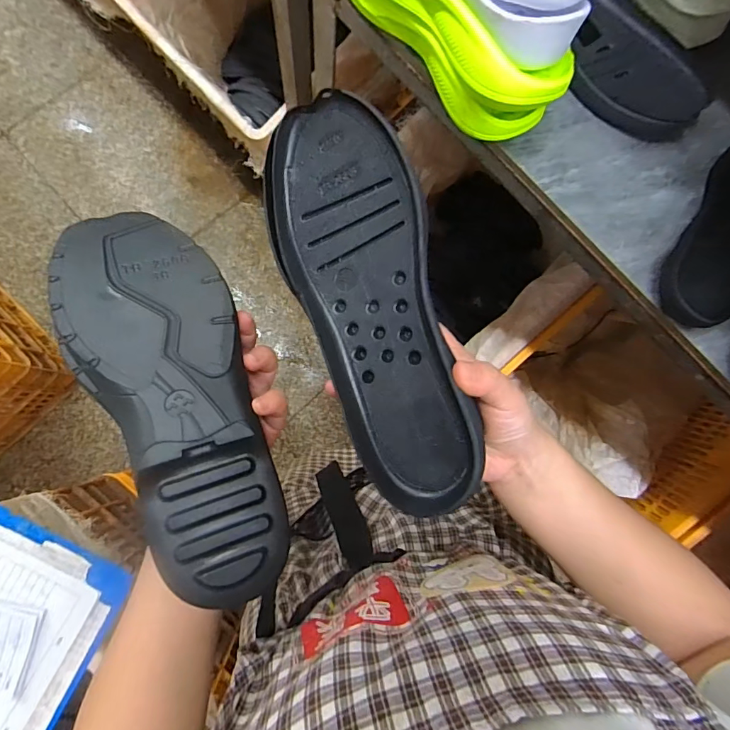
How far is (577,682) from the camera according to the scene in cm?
19.9

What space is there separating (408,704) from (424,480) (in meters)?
0.115

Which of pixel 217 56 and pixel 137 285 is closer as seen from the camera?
pixel 137 285

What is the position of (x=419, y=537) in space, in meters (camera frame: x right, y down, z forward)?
(0.049, 0.155, 0.406)

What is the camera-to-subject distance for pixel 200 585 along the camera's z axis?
25.4 cm

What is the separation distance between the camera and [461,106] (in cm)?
42.6

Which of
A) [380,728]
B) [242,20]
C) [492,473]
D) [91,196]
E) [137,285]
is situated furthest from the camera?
[91,196]

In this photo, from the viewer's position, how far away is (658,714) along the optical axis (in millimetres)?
188

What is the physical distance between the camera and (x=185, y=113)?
4.672 ft

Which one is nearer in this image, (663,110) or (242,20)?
(663,110)

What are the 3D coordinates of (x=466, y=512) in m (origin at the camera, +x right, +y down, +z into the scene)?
(0.104, 0.151, 0.463)

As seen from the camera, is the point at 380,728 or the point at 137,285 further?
the point at 137,285

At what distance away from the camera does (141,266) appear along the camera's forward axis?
288 mm

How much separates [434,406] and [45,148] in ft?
5.458

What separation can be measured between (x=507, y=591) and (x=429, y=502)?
0.224ft

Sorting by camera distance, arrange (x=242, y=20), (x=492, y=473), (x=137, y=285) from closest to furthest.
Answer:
(x=137, y=285) < (x=492, y=473) < (x=242, y=20)

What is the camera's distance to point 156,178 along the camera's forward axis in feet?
4.590

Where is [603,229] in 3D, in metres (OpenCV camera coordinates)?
(0.241, -0.137, 0.456)

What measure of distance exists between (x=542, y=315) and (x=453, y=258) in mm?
437

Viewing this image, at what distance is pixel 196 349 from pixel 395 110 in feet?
4.063

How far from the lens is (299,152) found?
11.85 inches

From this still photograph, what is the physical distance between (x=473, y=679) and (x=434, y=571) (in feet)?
0.385

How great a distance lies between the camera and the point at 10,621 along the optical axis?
1.556 ft
